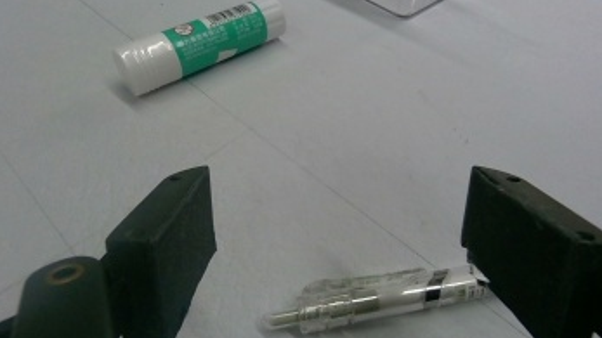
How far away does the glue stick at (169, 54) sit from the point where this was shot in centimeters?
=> Approx. 19.0cm
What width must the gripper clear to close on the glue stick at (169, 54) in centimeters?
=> Approx. 2.4cm
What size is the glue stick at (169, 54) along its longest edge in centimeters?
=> Approx. 9.6cm
